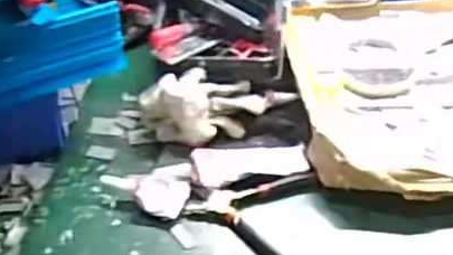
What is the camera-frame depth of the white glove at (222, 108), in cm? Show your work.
Edges: (144, 123), (297, 94)
Physical size across the view: about 14.5 cm
Apparent size = sqrt((297 - 144)^2 + (123 - 94)^2) = 156 px
Focal length: about 670 px
Distance from the camera = focal length * physical size / apparent size = 670 * 14.5 / 156 = 62.3 cm
